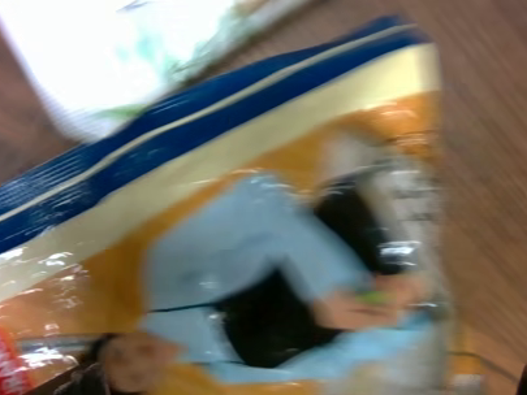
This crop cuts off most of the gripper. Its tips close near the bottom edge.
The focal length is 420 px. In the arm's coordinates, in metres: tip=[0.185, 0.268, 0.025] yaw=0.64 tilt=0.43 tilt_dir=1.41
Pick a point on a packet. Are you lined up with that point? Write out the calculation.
Packet: pixel (204, 257)
Where the gripper would land: (308, 386)
Gap right in the image ≈ -0.022 m
Gap up in the image ≈ 0.030 m
Image right, in the arm's axes = (cos(yaw), sin(yaw)) = (cos(0.64), sin(0.64)) = (0.802, 0.597)
Image up, in the arm's axes = (-sin(yaw), cos(yaw)) = (-0.597, 0.802)
Move = gap right × image right + gap up × image up = -0.022 × (0.802, 0.597) + 0.030 × (-0.597, 0.802) = (-0.036, 0.011) m
New position = tip + move = (0.185, 0.268) + (-0.036, 0.011) = (0.149, 0.279) m
Distance to move = √((-0.036)² + 0.011²) = 0.038 m
Lined up (within 0.02 m)? 0.038 ≥ 0.02, so no
